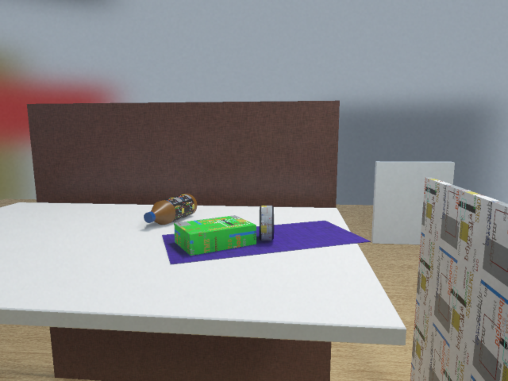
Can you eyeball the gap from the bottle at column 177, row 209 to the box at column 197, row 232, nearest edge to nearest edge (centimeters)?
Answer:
13.7
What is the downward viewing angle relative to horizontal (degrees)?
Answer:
9
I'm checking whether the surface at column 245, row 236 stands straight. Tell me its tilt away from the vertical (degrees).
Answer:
0
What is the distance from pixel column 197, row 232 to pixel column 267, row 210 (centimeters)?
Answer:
17.8
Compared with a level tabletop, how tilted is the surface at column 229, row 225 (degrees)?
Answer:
2
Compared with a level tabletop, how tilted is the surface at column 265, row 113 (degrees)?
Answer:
90
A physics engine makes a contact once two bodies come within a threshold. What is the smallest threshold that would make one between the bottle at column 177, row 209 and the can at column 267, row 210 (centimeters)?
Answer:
26.6
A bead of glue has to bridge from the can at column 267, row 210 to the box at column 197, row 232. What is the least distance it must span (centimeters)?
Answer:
0.7
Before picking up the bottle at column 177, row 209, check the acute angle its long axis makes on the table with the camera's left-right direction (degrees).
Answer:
67
